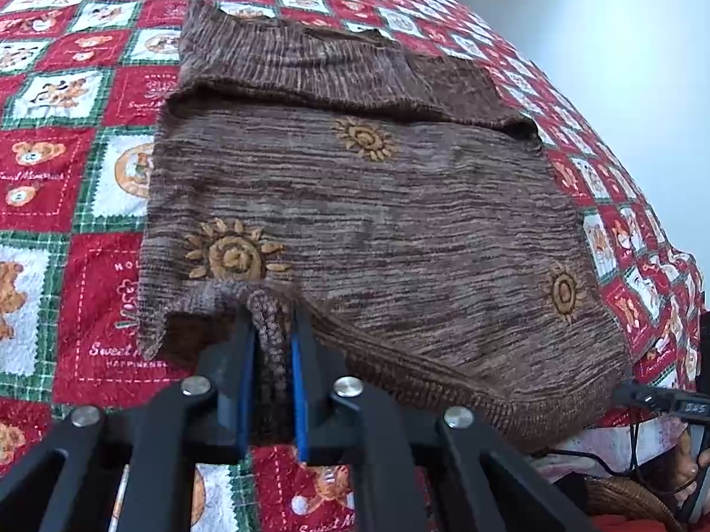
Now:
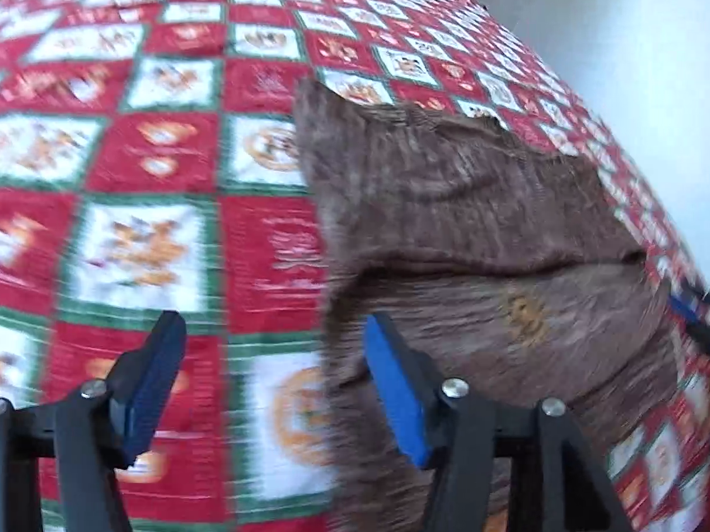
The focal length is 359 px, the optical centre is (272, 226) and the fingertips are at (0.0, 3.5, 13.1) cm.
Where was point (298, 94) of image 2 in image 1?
[187, 10]
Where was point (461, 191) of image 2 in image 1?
[315, 63]
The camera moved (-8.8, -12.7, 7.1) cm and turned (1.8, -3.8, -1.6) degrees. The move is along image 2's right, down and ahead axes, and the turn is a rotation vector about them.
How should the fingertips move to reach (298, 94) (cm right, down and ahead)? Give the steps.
In image 1: (187, 10)
Lens distortion: too large to triangulate
Depth ≈ 28.8 cm
Right of the camera ≈ 2.2 cm
Down from the camera ≈ -11.1 cm
Offset = (right, down, depth) - fingertips = (2.2, -11.1, 28.8) - (0.0, 3.5, 13.1) = (2.2, -14.6, 15.7) cm
Would the fingertips close on that exact spot? no
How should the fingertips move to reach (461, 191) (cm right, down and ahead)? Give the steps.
In image 1: (315, 63)
Lens distortion: too large to triangulate
Depth ≈ 27.0 cm
Right of the camera ≈ 15.9 cm
Down from the camera ≈ -3.0 cm
Offset = (right, down, depth) - fingertips = (15.9, -3.0, 27.0) - (0.0, 3.5, 13.1) = (15.9, -6.5, 13.9) cm
Would the fingertips close on that exact spot? no
